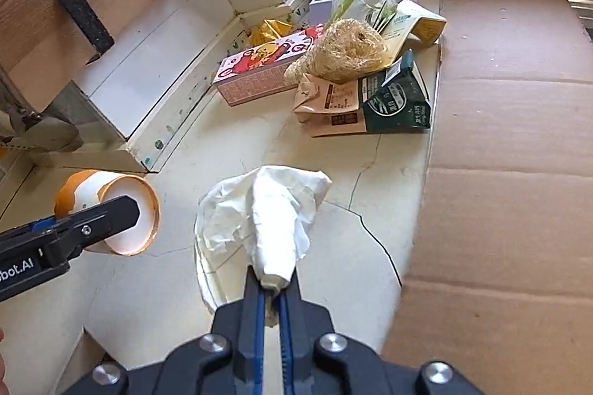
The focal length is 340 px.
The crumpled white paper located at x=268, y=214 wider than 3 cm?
yes
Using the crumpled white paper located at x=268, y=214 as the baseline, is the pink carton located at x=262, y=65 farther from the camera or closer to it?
farther
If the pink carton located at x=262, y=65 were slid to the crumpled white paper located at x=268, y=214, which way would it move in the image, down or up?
down
